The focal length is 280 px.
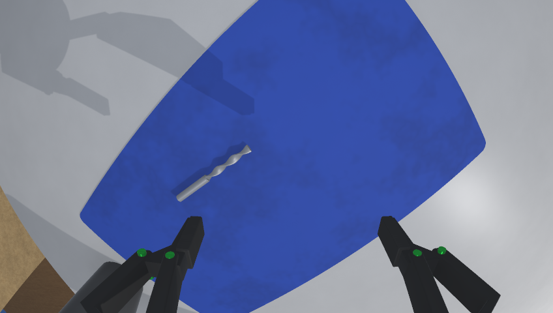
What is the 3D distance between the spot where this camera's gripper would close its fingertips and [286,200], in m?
0.08

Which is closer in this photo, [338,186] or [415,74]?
[415,74]

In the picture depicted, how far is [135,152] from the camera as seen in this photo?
21.9cm

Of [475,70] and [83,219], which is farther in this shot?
[83,219]

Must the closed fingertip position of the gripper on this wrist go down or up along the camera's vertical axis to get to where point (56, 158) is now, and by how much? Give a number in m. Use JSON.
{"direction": "up", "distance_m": 0.038}

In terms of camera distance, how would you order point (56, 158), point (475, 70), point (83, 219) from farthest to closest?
point (83, 219)
point (56, 158)
point (475, 70)

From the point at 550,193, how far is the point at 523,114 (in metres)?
0.15

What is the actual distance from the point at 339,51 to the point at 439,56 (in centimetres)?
8.4

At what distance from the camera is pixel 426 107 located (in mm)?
199

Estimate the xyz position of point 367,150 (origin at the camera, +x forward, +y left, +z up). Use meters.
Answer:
(0.214, -0.073, 0.004)

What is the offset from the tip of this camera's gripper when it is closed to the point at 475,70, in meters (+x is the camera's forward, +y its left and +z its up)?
(0.035, -0.161, 0.113)

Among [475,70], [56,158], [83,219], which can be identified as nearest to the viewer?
[475,70]

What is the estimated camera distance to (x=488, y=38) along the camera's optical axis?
17.4cm

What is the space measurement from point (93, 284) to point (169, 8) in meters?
0.28

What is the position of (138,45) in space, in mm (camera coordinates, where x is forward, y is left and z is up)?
(186, 108, 87)

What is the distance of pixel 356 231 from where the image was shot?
0.24m

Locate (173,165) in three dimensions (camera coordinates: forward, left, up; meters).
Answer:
(0.223, 0.087, -0.008)

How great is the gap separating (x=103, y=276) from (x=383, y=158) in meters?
0.31

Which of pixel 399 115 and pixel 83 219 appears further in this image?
pixel 83 219

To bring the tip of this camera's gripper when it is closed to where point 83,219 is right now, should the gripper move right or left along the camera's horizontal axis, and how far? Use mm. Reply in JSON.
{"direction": "left", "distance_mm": 226}

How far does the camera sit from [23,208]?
25.4 centimetres

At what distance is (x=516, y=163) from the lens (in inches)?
8.54

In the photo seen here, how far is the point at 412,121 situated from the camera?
0.669ft

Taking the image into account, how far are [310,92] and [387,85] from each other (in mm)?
60

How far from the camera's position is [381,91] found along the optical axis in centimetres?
19.6

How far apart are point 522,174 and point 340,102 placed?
0.776ft

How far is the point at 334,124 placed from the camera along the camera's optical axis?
0.21m
